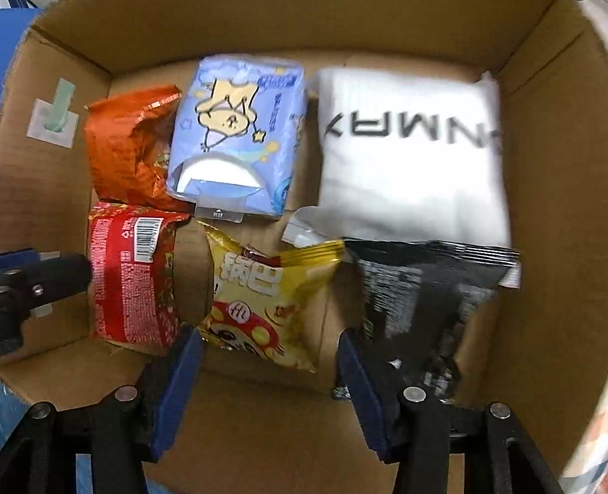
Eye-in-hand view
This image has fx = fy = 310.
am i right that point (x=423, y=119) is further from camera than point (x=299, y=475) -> yes
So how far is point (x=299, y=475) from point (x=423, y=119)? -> approximately 0.179 meters
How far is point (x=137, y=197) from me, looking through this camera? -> approximately 0.152 meters
